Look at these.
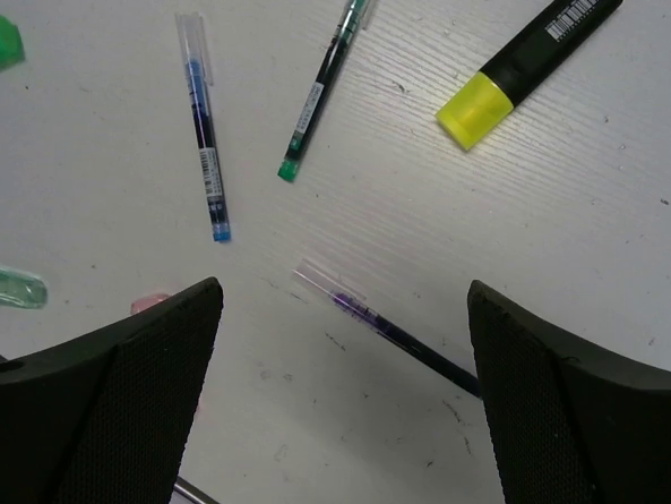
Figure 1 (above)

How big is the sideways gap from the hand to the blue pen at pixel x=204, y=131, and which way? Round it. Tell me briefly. Looks like 9 centimeters to the left.
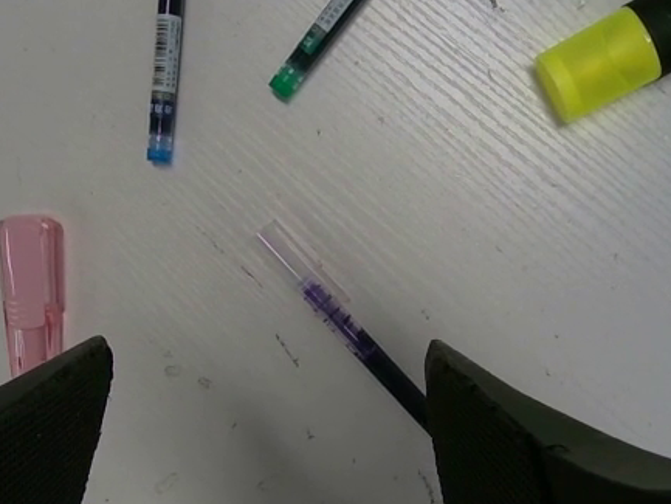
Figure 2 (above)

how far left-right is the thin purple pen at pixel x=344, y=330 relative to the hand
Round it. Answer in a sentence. I'd say 3 centimeters to the right.
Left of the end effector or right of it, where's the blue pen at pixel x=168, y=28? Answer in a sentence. I'm going with left.
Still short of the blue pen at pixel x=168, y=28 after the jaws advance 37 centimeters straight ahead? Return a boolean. false
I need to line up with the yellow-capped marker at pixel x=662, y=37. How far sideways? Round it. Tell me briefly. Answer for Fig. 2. Looks like 13 centimeters to the right.
